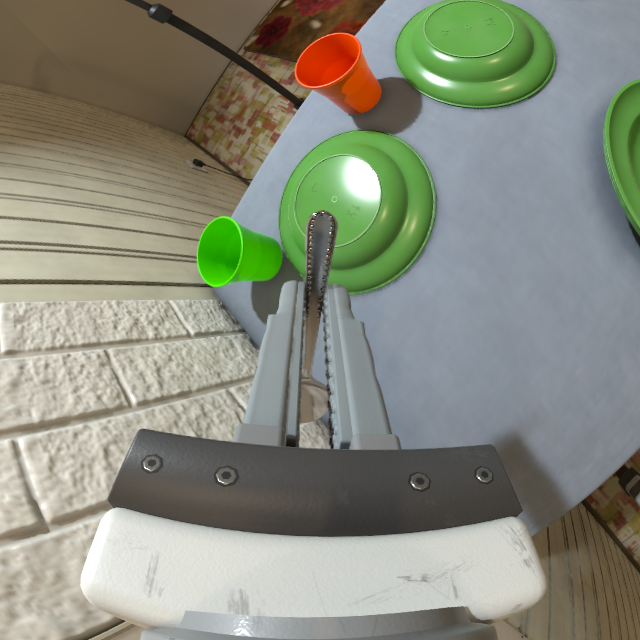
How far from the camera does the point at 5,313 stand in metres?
0.210

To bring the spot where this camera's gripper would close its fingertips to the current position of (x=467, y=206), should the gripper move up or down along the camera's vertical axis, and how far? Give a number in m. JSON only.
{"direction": "up", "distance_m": 0.105}

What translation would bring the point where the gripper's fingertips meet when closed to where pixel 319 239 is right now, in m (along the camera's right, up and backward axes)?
(0.003, 0.025, 0.022)

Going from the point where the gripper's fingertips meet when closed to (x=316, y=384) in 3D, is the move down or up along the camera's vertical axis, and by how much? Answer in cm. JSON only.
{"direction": "down", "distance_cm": 5.5}

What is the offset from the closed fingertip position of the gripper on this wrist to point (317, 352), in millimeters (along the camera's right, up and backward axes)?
(0, -52, -230)

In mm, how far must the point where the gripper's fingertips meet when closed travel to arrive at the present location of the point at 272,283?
273

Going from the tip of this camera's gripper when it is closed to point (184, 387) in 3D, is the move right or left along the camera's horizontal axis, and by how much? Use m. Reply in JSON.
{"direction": "left", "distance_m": 0.138}

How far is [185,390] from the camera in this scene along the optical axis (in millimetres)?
308

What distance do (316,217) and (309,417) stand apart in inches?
6.15

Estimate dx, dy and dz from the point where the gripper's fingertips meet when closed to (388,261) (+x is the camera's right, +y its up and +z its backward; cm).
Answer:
(7.5, 5.0, -16.4)

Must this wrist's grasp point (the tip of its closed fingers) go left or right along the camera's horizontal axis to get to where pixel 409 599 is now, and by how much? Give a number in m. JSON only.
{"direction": "right", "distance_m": 0.016}

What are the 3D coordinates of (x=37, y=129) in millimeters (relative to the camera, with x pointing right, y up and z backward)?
(-826, 557, -564)

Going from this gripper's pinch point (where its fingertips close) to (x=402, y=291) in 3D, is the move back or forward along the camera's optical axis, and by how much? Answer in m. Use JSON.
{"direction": "forward", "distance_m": 0.171}

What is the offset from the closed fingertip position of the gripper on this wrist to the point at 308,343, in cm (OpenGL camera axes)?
(-0.3, -2.5, -0.7)

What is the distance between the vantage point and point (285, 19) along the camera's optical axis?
1286 millimetres

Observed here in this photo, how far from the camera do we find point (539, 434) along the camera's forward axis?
26.3 centimetres

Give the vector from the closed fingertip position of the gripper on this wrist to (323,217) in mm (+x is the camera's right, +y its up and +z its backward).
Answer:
(4, 34, 29)

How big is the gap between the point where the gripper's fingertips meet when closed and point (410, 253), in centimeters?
19.3
